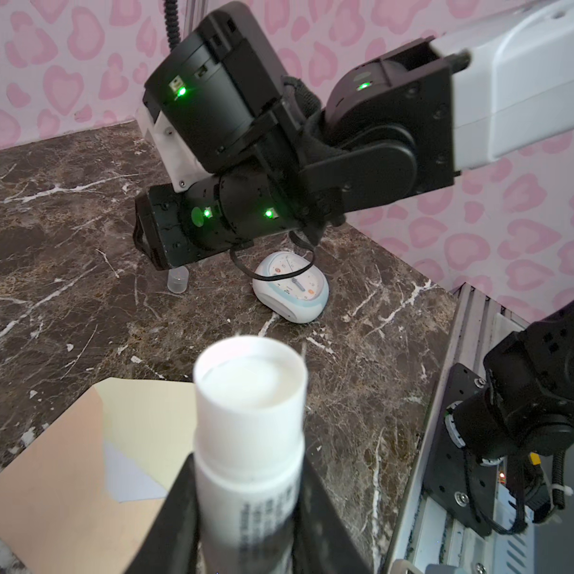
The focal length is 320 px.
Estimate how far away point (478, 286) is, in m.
0.612
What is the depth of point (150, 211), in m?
0.263
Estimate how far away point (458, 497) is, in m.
0.335
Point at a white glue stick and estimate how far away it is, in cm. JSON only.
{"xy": [249, 371], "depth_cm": 6.7}
